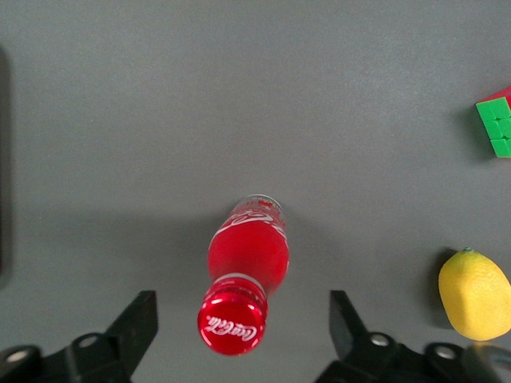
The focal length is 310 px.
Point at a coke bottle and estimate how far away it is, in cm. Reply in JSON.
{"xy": [249, 251], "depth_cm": 17.8}
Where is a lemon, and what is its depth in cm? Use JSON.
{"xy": [474, 287], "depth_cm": 26.6}
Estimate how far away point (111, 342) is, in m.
0.10
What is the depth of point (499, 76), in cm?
28.6
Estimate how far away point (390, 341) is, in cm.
9.5
